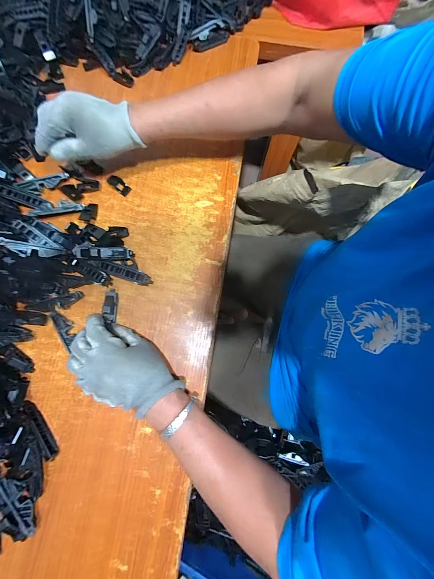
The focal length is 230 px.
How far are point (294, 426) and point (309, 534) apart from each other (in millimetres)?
203

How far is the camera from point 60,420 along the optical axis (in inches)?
12.90

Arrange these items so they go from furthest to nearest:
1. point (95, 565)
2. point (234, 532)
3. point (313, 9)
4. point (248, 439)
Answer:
point (248, 439)
point (313, 9)
point (95, 565)
point (234, 532)

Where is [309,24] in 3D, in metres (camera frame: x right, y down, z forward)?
(0.182, -0.523, 0.460)

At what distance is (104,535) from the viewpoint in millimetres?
303

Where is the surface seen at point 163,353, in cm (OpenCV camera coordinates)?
(-8.0, 9.5, 34.7)

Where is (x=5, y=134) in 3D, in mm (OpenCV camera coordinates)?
(-338, -247, 372)

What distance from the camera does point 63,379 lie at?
0.34 metres

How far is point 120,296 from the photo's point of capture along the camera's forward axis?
36.0 centimetres

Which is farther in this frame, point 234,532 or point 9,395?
point 9,395

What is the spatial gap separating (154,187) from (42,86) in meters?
0.28

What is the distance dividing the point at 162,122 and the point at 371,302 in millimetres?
341

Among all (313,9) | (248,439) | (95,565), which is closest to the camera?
(95,565)

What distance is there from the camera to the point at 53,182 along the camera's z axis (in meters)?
0.38

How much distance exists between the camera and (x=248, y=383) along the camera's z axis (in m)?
0.44

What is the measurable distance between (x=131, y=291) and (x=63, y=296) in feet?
0.32

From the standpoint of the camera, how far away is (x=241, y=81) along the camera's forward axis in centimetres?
29.0

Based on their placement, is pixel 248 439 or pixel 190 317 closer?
pixel 190 317

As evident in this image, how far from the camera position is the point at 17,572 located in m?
0.29

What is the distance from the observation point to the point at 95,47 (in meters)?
0.42

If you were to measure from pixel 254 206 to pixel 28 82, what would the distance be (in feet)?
1.53

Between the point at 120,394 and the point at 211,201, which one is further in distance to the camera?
the point at 211,201

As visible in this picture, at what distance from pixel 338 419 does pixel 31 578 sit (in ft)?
1.41
